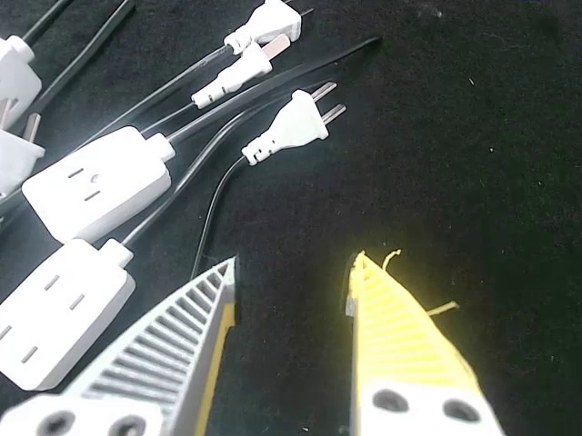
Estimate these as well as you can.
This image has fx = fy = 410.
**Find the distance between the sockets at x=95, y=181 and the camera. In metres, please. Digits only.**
0.164

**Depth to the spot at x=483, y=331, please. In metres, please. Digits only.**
0.178

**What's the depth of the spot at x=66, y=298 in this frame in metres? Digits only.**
0.151

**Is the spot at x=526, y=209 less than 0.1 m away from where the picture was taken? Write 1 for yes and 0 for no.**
0

